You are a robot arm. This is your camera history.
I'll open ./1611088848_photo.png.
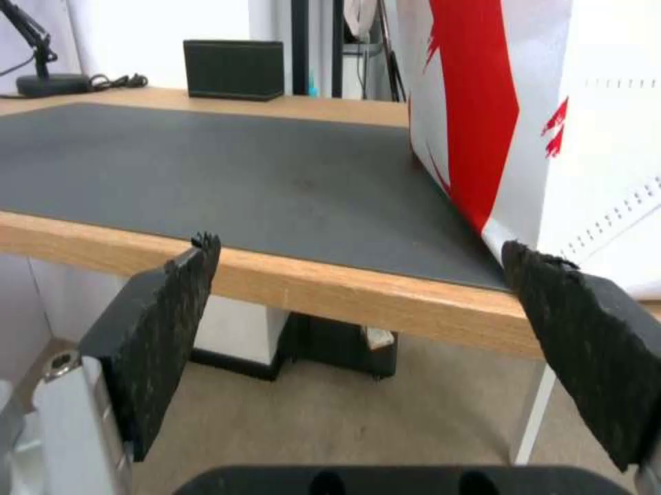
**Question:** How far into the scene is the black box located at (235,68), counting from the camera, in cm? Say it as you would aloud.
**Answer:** seventy-five centimetres

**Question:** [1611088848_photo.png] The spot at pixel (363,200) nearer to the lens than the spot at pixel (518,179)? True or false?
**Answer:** false

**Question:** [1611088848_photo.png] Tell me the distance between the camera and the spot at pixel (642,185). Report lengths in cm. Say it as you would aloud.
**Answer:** eighteen centimetres

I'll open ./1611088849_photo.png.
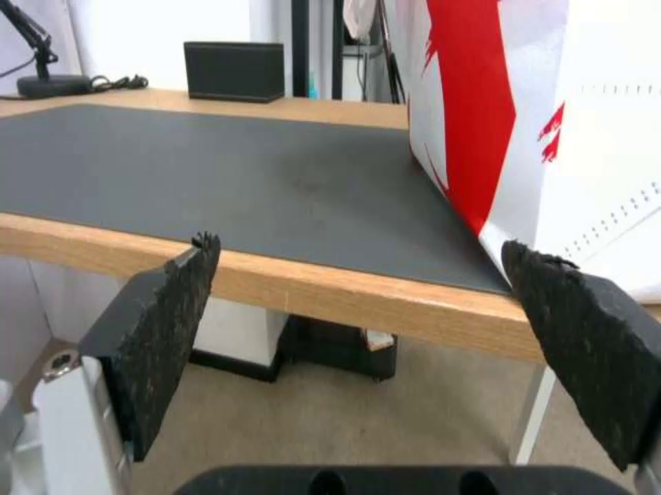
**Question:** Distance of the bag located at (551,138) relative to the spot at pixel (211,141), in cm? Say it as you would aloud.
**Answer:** forty-two centimetres

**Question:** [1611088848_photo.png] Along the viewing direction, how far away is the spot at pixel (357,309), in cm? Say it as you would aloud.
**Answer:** twenty-one centimetres

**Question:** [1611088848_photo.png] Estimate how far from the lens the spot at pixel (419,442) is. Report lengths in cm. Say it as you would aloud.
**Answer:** one hundred eleven centimetres

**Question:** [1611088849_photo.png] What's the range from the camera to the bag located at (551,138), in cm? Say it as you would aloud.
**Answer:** seventeen centimetres

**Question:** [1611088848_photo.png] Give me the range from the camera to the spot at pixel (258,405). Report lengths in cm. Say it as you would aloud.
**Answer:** one hundred twenty centimetres

